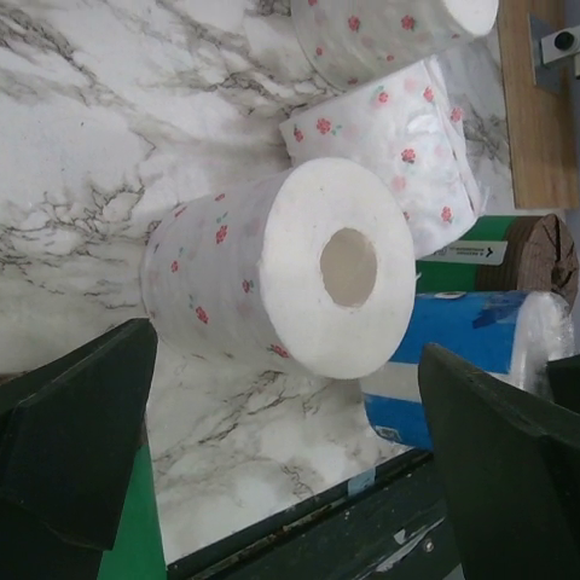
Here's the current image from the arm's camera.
Question: Do I correct left or right to get aligned with the blue-wrapped paper towel roll? Return JSON.
Answer: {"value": "right"}

Question: How far forward must the end effector still travel before its fingertips draw even with the blue-wrapped paper towel roll? I need it in cm. Return JSON.
Answer: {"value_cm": 6.8}

